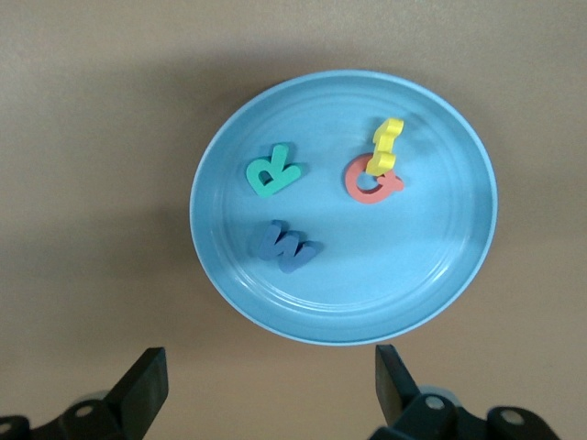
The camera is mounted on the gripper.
Determine the left-right offset of the blue plate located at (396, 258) from the fingertips. Use a full sentence.
The lateral shift required before the jaws line up with the blue plate is 8.5 cm to the right.
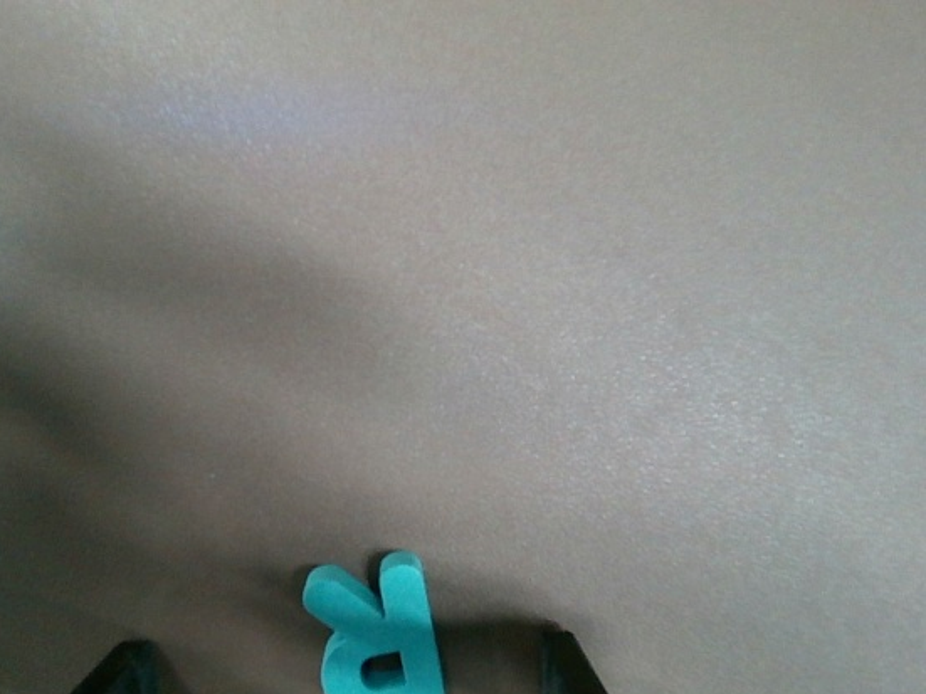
Determine the left-right offset of the blue foam letter located at (390, 629) from the fingertips. Use a full sentence.
The lateral shift required before the jaws line up with the blue foam letter located at (390, 629) is 1.0 cm to the right.
